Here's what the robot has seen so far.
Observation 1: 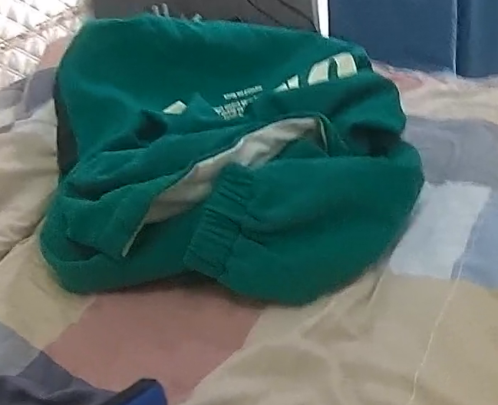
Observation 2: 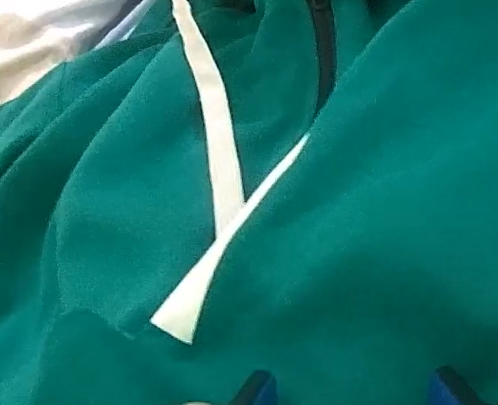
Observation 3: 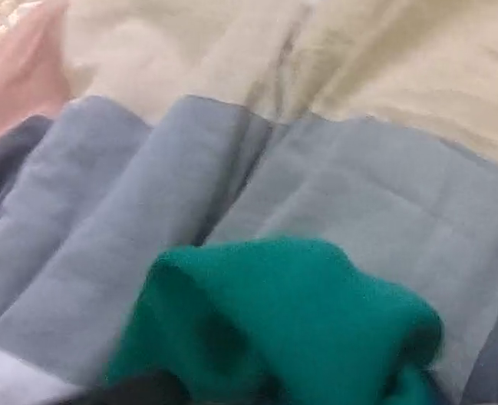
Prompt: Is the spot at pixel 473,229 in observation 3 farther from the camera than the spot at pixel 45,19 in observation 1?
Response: no

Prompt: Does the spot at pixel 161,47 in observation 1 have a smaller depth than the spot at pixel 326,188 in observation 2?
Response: no

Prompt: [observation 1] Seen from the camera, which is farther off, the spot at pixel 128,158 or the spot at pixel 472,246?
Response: the spot at pixel 128,158

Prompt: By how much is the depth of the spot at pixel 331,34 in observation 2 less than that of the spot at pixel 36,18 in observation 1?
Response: 94.8 centimeters

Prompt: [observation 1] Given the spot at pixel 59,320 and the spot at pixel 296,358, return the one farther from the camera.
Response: the spot at pixel 59,320

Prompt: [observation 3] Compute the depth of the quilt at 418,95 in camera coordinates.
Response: roughly 27.4 centimeters

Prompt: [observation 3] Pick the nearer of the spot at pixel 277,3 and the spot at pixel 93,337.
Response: the spot at pixel 93,337

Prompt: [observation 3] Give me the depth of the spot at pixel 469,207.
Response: roughly 22.0 centimeters

